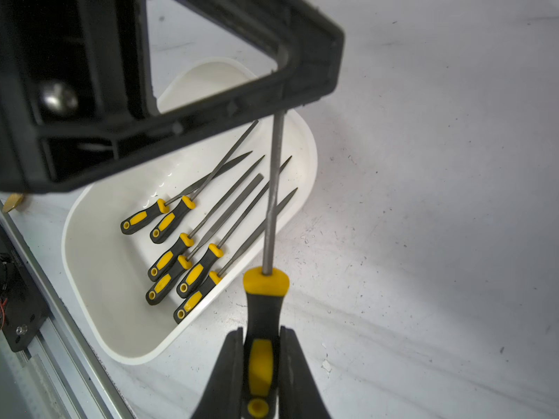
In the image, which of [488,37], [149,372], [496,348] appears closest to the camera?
[496,348]

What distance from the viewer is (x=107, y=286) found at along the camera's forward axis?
234mm

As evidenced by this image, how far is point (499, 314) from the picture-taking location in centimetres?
19.2

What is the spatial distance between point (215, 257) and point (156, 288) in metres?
0.074

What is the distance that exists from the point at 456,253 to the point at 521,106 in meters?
0.127

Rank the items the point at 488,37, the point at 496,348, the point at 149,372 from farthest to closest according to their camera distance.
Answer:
the point at 149,372 > the point at 488,37 > the point at 496,348

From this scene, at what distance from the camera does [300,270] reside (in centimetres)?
23.0

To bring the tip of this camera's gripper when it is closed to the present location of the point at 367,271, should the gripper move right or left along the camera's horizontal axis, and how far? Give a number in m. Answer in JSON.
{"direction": "right", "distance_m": 0.084}

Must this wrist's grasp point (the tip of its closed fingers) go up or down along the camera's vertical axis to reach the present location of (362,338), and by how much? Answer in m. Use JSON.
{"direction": "down", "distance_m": 0.054}

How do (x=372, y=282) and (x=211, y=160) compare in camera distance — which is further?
(x=211, y=160)

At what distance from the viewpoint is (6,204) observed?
322 millimetres

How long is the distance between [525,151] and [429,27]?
0.446 feet

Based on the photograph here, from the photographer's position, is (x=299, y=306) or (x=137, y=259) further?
(x=137, y=259)

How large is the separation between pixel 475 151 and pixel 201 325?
0.984ft

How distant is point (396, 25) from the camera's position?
0.805ft

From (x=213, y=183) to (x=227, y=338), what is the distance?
205 millimetres

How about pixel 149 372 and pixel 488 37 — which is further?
pixel 149 372

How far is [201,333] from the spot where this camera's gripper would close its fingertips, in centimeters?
18.2

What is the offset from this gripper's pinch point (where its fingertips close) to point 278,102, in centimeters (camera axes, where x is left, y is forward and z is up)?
(-0.6, -3.6, 7.6)

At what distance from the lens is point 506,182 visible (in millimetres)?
205

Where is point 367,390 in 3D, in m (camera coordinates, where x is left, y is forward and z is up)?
(-0.073, 0.203, -0.142)

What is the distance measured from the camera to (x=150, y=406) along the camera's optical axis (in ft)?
0.805

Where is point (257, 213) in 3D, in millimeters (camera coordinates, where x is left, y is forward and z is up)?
(24, 247, -4)

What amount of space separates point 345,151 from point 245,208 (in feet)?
0.376

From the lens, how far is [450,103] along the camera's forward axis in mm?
223

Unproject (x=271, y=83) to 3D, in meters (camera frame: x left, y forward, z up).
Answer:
(0.002, 0.057, 0.028)

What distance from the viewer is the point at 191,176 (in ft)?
0.892
